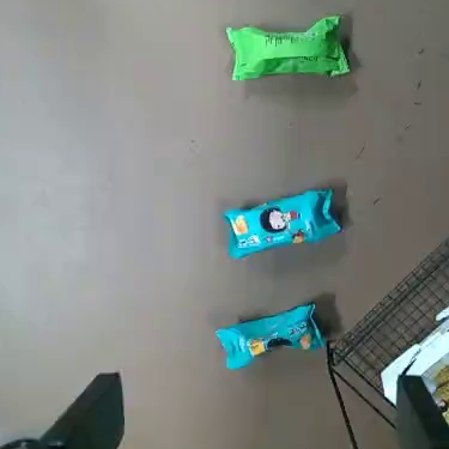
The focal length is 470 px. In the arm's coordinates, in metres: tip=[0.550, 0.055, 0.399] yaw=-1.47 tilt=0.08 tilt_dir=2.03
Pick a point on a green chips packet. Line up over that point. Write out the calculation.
Green chips packet: at (289, 49)
Where the gripper would land: (306, 220)
Gap right in the picture: about -0.016 m
Gap up in the picture: about 0.177 m
Picture right, in the arm's axes = (cos(yaw), sin(yaw)) = (cos(-1.47), sin(-1.47)) = (0.101, -0.995)
Picture up, in the arm's axes = (-sin(yaw), cos(yaw)) = (0.995, 0.101)
Move = gap right * picture right + gap up * picture up = -0.016 * (0.101, -0.995) + 0.177 * (0.995, 0.101) = (0.174, 0.034) m
Goal = tip + move = (0.550, 0.055) + (0.174, 0.034) = (0.724, 0.089) m
Length of the move = sqrt(0.174^2 + 0.034^2) = 0.177 m
Lined up to begin with (within 0.02 m)? 0.177 >= 0.02, so no
